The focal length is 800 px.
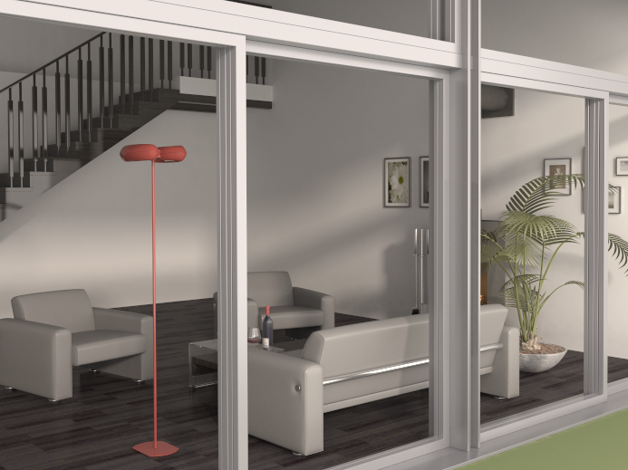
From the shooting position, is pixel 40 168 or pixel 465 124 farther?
pixel 40 168

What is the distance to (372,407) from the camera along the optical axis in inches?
224

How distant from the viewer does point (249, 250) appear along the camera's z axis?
11.5 m

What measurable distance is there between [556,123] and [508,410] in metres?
3.32

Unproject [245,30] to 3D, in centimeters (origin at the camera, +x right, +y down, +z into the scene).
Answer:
(-31, -92, 356)

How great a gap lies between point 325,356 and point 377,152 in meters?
5.25

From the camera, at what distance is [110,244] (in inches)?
415

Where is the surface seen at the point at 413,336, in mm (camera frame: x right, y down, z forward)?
(635, 647, 5179)

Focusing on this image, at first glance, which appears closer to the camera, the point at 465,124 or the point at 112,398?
the point at 465,124

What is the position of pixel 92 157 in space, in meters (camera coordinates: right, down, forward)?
(-2.59, -0.91, 9.28)

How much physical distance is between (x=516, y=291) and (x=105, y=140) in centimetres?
514

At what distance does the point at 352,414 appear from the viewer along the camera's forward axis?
5528 mm

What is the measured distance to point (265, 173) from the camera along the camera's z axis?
11.2 m

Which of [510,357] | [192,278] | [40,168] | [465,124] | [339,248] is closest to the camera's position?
[465,124]

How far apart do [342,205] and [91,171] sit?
329 centimetres

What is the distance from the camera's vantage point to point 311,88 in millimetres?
10428

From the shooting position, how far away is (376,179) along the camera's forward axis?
9628 millimetres

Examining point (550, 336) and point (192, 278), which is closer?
point (550, 336)

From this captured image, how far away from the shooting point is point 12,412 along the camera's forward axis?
18.1 ft

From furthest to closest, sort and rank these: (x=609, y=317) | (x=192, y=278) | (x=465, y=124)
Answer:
1. (x=192, y=278)
2. (x=609, y=317)
3. (x=465, y=124)

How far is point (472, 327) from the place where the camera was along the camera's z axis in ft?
15.6

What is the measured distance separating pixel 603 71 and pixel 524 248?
1.97m

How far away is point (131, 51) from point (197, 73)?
285cm
